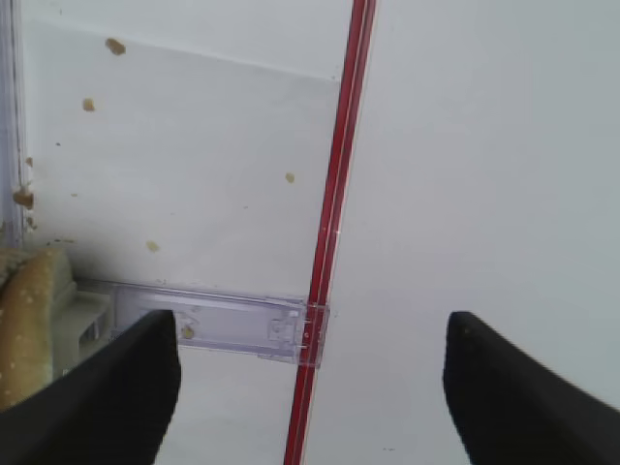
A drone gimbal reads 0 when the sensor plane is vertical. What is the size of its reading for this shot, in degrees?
70 deg.
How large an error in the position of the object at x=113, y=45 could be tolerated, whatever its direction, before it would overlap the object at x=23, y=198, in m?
0.085 m.
